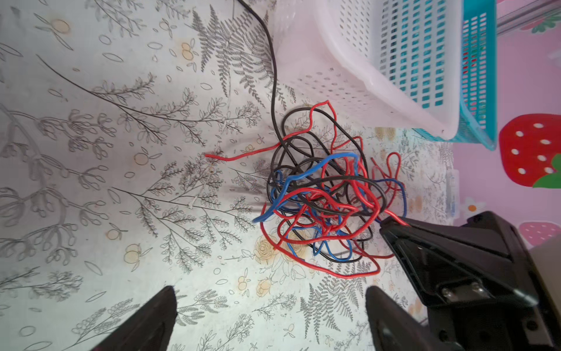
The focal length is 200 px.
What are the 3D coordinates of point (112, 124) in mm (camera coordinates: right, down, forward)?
(-116, -41, 142)

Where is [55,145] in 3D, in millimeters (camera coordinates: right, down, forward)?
(-139, -24, 126)

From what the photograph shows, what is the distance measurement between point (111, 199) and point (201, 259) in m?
0.082

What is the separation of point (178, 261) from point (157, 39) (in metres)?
0.170

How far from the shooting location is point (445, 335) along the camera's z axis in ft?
0.494

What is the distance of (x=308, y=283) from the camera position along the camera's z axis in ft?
0.807

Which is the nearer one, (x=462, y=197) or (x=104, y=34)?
(x=104, y=34)

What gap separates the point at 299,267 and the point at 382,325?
163 millimetres

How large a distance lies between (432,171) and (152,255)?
59.9cm

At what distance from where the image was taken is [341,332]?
28.0 cm

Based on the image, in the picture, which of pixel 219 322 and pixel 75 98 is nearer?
pixel 75 98

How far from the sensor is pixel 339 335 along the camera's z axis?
279 mm

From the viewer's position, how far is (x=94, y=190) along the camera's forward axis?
0.136 metres

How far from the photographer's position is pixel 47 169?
0.124 meters

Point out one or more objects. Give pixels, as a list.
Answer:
- cables [327,198]

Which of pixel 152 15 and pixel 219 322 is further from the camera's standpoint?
pixel 219 322

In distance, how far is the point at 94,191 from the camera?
0.136 m

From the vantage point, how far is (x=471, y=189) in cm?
58.8
